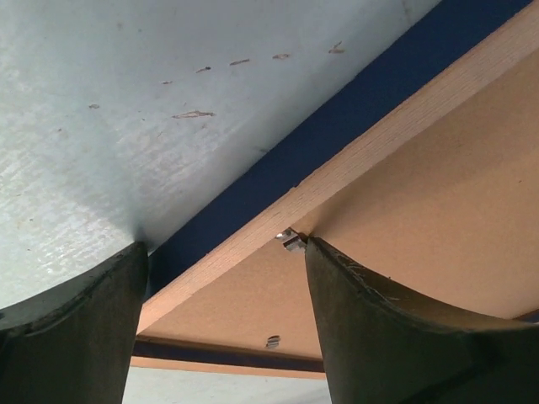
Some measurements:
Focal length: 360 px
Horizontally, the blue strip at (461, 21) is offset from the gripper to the right.
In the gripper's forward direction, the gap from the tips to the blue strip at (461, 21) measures 0.6cm.
